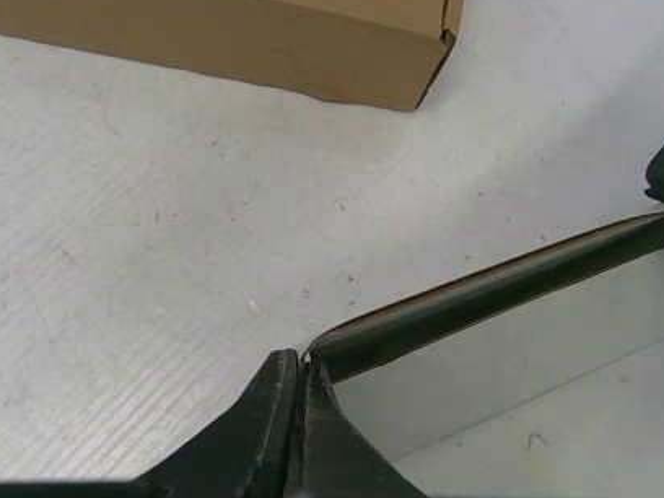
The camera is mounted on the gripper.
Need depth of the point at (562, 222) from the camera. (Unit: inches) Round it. Roughly 11 inches from the viewpoint.
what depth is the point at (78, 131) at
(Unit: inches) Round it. 10 inches.
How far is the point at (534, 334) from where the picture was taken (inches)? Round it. Approximately 6 inches.
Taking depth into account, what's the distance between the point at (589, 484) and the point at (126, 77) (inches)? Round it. About 9 inches apart.
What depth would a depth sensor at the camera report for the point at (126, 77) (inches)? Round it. It's roughly 10 inches from the lens.
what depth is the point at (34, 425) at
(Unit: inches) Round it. Estimated at 8 inches.
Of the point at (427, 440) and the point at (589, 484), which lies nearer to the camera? The point at (427, 440), by the look of it.
